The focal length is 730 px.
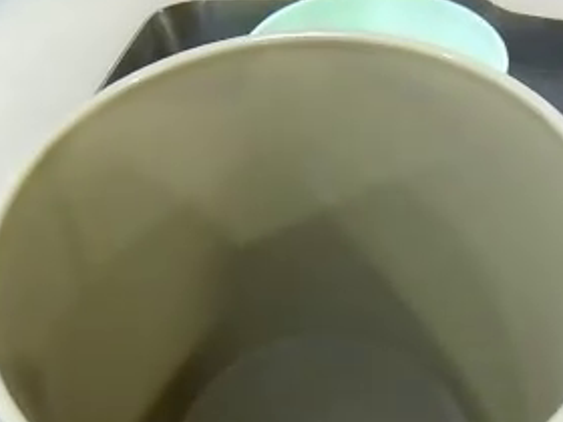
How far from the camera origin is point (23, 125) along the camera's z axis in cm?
40.3

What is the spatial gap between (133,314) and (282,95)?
0.155 ft

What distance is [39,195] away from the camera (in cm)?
10.3

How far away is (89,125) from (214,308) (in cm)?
5.1

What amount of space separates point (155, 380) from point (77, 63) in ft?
1.13

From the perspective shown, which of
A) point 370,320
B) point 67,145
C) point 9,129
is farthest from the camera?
point 9,129

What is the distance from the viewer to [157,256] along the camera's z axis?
0.423 feet

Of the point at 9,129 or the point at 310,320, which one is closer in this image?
the point at 310,320

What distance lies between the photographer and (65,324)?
10.8cm

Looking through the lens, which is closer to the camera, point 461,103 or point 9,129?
point 461,103

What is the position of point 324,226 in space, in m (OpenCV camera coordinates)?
(0.008, 0.003, 0.141)

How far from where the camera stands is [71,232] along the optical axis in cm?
11.0

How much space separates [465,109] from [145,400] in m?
0.08

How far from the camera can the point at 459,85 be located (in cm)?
11.4

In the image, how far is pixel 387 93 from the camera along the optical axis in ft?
0.41

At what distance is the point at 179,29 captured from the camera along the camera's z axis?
428 mm

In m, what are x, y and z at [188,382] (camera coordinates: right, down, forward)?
(-0.019, 0.035, 0.147)
